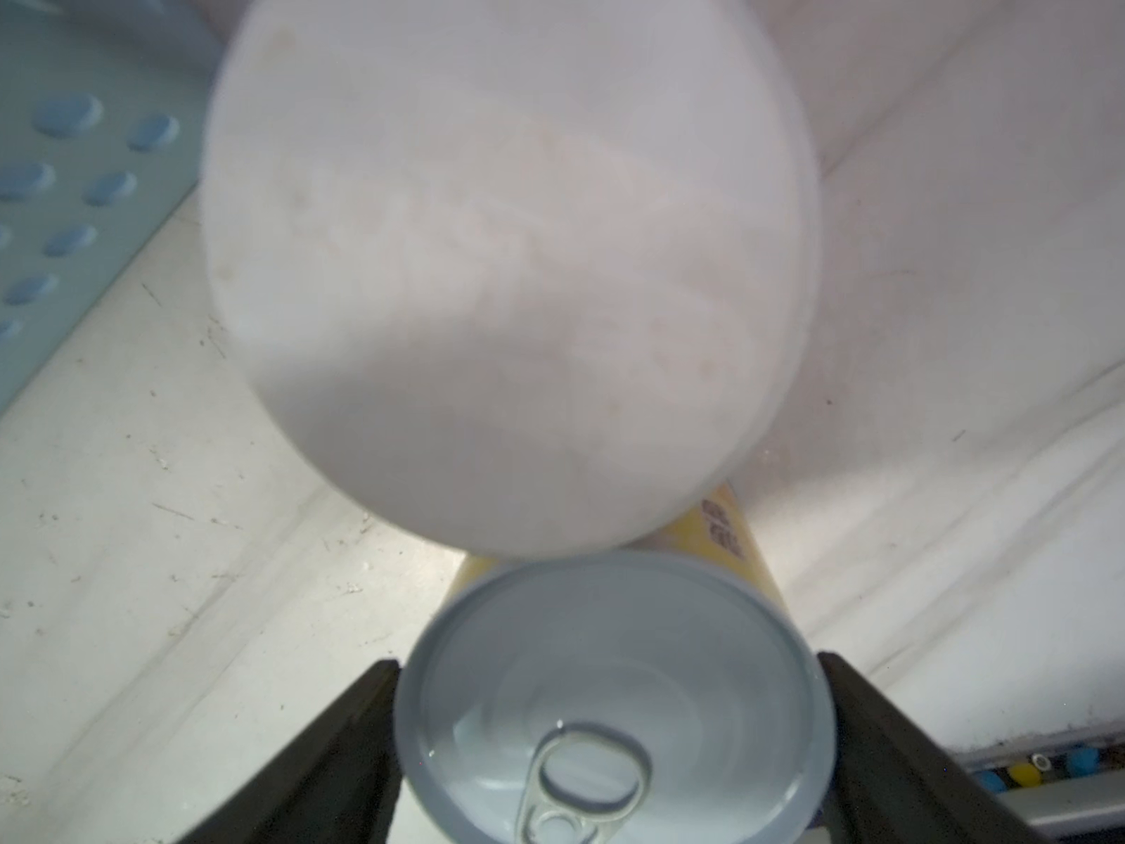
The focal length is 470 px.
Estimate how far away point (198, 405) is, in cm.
13.3
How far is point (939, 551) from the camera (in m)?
0.139
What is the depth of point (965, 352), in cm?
12.3
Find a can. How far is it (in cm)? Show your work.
Pixel: (612, 698)
Edges: (401, 764), (809, 649)
Size in the image = √((809 − 401)² + (764 − 649)²) = 424 px
Actual size ≈ 7.3 cm
Depth = focal length × actual size ÷ size in the image = 470 × 7.3 ÷ 424 = 8.1 cm
